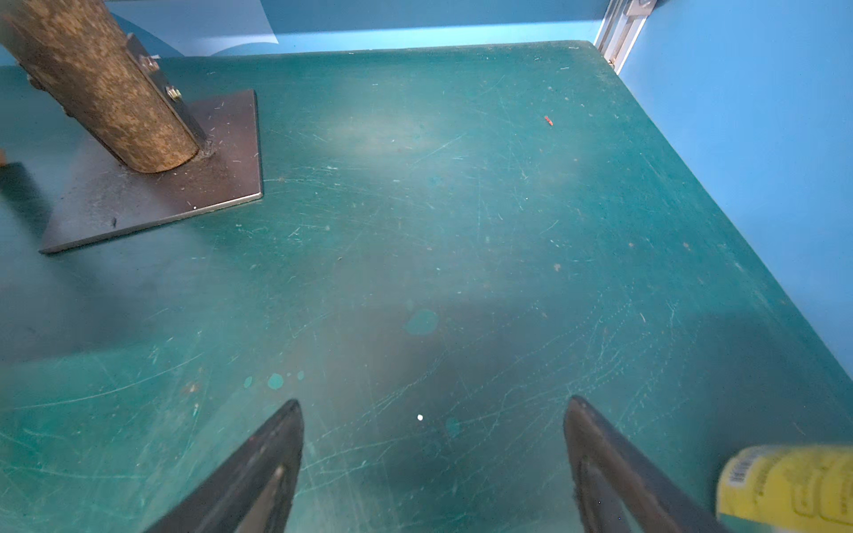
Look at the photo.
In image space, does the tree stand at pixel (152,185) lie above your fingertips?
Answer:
Yes.
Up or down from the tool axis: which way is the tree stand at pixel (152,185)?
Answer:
It's up.
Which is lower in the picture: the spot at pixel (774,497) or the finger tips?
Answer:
The spot at pixel (774,497) is lower in the picture.
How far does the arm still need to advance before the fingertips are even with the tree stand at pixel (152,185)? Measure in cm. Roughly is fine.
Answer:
18 centimeters in the pointing direction.
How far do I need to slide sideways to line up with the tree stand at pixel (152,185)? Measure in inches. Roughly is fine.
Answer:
Looks like 9 inches left.
